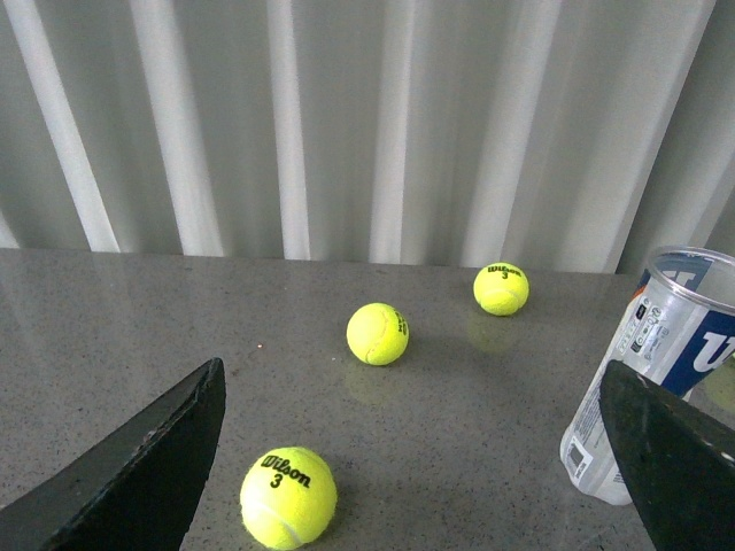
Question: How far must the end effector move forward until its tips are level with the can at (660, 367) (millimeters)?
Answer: The can at (660, 367): 152 millimeters.

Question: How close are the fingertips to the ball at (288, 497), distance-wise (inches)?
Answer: Something like 9.8 inches.

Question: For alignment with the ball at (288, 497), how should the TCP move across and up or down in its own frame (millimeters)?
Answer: The gripper should go 62 millimeters left and 211 millimeters down.

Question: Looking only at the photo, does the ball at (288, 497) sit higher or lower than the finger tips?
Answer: The ball at (288, 497) is lower in the photo.

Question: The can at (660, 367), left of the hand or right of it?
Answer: Right, as far as I can tell.

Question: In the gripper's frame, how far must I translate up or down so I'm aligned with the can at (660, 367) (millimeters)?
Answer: The up/down offset of the can at (660, 367) from the tool axis, in the gripper frame, is 128 millimeters down.

